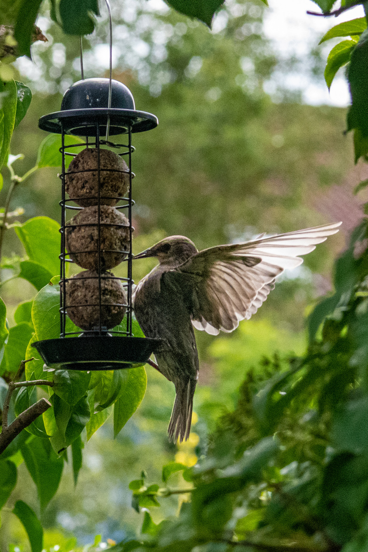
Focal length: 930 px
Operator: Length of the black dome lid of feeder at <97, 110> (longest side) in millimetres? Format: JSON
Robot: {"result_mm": 112}
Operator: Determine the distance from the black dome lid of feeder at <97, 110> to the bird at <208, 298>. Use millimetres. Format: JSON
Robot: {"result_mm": 279}
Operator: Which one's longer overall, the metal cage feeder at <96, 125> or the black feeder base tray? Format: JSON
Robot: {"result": "metal cage feeder"}
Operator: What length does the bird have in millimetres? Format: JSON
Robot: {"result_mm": 252}
